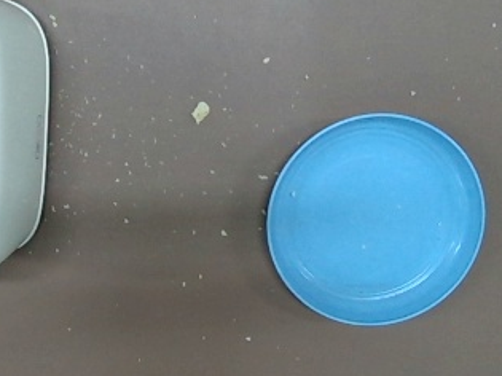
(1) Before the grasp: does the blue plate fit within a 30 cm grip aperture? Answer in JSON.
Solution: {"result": true}
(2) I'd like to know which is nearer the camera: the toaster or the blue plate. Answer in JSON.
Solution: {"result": "toaster"}
